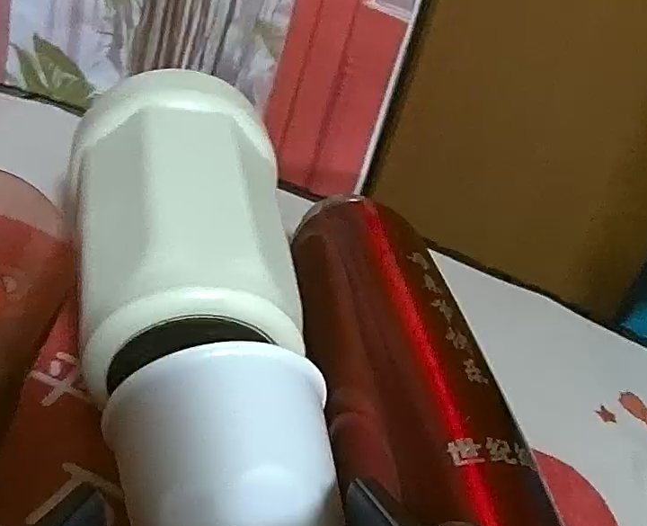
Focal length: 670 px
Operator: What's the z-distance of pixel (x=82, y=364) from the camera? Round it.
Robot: 19cm
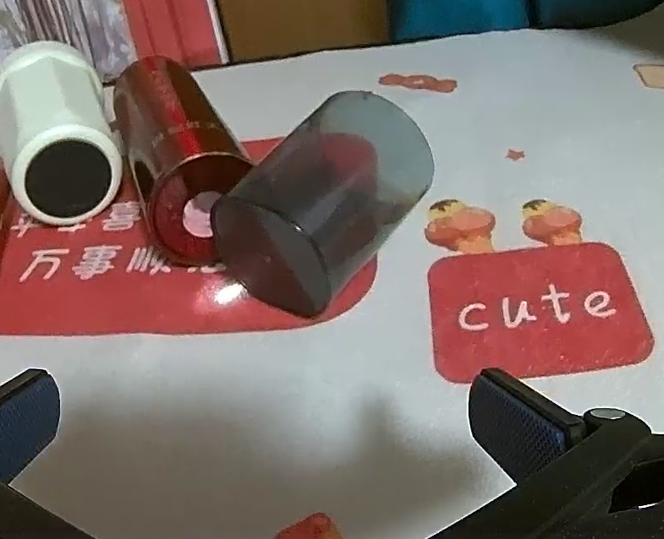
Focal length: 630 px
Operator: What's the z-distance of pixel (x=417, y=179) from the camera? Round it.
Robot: 30cm
